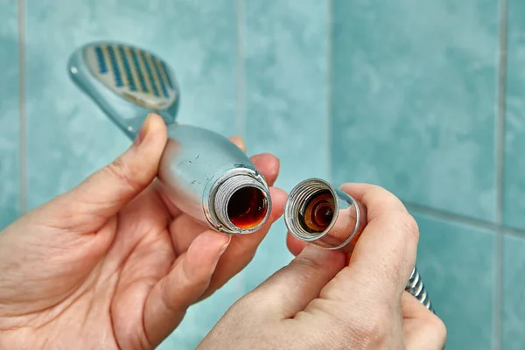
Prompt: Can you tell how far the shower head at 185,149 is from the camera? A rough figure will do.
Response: 17 in.

